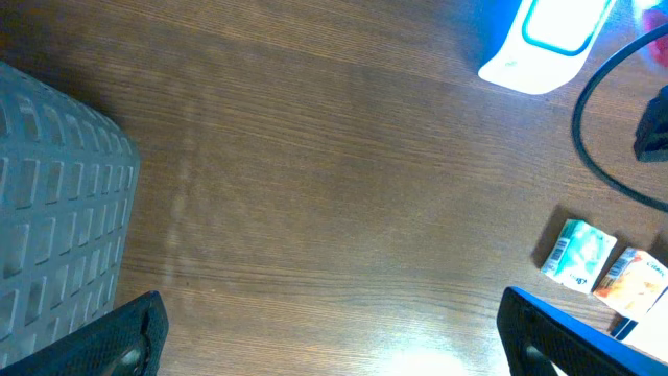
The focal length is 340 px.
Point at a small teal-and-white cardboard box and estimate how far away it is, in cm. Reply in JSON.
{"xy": [578, 252], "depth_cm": 39.8}
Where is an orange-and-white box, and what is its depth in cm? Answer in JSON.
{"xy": [631, 281], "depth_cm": 41.6}
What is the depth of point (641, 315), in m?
0.425
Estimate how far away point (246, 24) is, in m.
0.374
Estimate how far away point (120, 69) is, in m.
0.363
